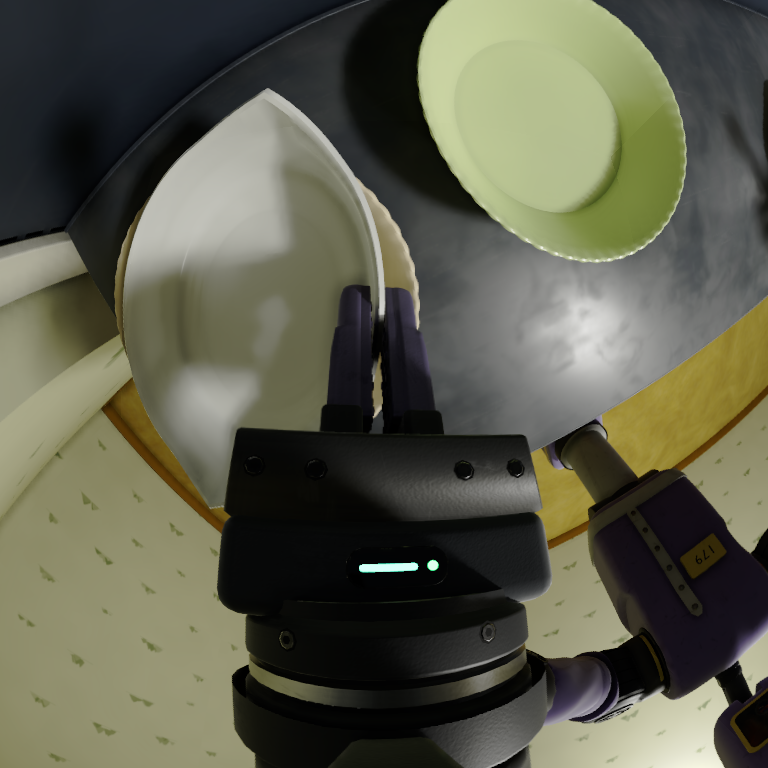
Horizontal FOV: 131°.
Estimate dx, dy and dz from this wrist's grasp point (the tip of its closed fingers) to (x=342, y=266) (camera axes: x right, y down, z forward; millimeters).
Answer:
(-15, -21, 15)

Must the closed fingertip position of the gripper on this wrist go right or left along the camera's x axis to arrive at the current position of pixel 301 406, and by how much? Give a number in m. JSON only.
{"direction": "left", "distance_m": 0.041}

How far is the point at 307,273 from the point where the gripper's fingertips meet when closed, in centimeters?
4.2

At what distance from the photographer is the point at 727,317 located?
199mm

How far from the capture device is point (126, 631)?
96.1cm

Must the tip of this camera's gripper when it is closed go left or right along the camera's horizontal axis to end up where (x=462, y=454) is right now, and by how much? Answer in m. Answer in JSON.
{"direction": "right", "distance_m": 0.021}

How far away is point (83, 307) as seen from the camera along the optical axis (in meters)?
0.211

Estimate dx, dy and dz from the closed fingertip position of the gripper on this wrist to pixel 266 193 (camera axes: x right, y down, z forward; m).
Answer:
(-0.050, -0.056, 0.004)

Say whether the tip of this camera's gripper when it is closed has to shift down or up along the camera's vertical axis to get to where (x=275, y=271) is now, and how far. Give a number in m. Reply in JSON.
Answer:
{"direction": "up", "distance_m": 0.022}

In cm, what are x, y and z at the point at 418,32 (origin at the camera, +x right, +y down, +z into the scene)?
(1.9, -19.8, 11.3)

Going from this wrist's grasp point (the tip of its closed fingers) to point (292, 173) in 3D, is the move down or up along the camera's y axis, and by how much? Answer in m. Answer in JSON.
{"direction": "up", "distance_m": 0.060}

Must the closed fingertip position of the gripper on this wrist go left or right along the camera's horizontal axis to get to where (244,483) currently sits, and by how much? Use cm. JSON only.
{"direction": "left", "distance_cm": 2.5}

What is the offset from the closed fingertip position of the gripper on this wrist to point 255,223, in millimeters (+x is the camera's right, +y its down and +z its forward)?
(-57, -44, 11)

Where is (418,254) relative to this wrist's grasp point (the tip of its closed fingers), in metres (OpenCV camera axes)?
(0.023, -0.041, 0.052)

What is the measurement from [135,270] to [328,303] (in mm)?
96

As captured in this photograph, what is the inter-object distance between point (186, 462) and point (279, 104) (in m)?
0.173

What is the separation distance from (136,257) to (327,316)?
0.097 m

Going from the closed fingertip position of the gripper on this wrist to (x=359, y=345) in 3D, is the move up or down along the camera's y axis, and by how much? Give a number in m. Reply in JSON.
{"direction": "down", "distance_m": 0.020}

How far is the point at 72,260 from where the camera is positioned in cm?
17.8

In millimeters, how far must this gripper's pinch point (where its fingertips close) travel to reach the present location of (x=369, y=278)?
15
